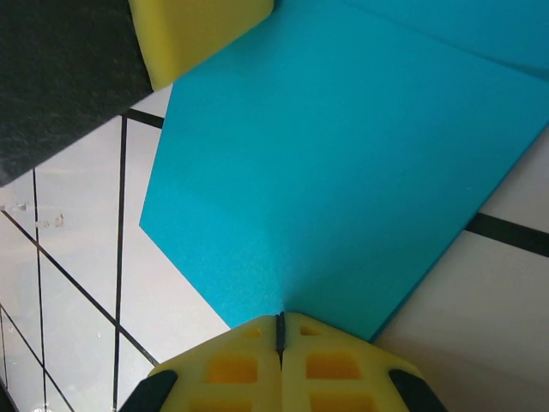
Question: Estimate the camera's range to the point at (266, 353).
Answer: about 7.0 cm

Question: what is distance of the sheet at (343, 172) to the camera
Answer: about 7.6 cm

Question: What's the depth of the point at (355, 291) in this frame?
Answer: about 7.9 cm

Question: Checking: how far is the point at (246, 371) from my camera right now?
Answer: about 7.2 cm

